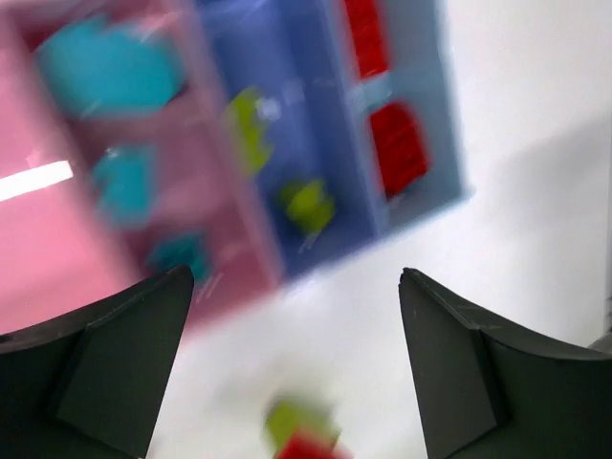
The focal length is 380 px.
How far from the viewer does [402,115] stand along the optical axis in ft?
0.859

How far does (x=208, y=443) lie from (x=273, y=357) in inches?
3.43

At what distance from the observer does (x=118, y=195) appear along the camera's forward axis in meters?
0.175

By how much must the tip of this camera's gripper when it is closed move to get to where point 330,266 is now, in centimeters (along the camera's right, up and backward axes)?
(2.1, -0.3, -7.5)

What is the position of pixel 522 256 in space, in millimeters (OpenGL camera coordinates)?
(244, -27, -420)

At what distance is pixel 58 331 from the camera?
7.9 cm

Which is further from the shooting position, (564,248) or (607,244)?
(607,244)

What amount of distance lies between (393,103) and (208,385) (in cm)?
25.4

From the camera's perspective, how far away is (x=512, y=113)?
36.2 centimetres

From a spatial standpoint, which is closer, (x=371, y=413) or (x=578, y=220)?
(x=371, y=413)

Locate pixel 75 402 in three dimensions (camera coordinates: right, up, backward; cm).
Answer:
(-4.7, -3.4, -7.5)

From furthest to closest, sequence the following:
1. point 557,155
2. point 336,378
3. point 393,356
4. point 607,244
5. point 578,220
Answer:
1. point 607,244
2. point 578,220
3. point 557,155
4. point 393,356
5. point 336,378

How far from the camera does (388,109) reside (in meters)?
0.264

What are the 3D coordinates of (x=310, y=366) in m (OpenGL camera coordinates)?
(0.004, -0.117, -0.329)

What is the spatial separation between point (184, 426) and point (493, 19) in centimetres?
42.9

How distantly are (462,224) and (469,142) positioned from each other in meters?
0.079

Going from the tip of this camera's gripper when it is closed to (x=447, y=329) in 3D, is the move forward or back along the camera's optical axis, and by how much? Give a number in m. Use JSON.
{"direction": "back", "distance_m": 0.051}

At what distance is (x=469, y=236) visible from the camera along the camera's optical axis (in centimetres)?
37.7

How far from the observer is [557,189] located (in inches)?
16.52

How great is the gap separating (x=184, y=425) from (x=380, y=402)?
7.57 inches

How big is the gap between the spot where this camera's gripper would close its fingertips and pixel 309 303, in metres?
0.169

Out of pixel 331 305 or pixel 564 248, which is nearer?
pixel 331 305

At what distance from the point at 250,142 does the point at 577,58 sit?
37.1 centimetres

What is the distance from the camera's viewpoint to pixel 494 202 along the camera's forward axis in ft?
1.249

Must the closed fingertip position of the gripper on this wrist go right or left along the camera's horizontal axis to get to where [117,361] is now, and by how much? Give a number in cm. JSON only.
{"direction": "left", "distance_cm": 4.0}

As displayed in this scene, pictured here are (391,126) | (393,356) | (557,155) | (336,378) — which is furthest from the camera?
(557,155)

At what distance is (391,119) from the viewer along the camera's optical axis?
0.857 ft
